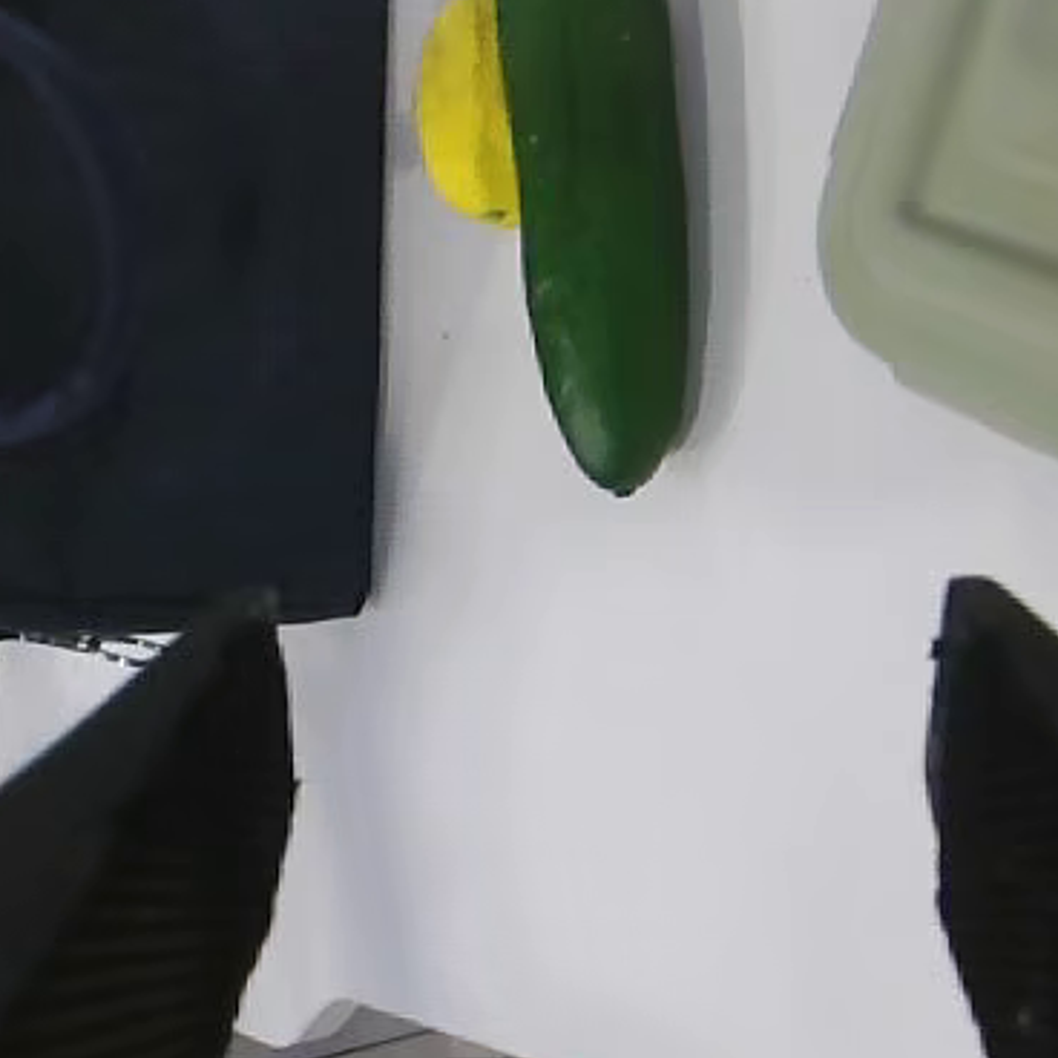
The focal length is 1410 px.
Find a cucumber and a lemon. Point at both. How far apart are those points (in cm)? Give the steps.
Cucumber: at (585, 12), depth ≈ 34.7 cm
Lemon: at (464, 116), depth ≈ 37.6 cm
Gap across the image ≈ 3.8 cm
Depth gap = 37.6 − 34.7 = 2.9 cm
Distance = √(gap across the image² + depth gap²) = √(3.8² + 2.9²) = 4.8 cm
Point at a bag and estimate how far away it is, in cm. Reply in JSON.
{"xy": [35, 185], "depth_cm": 39.8}
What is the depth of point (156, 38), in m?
0.455
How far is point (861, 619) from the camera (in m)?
0.308
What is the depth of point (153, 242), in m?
0.443
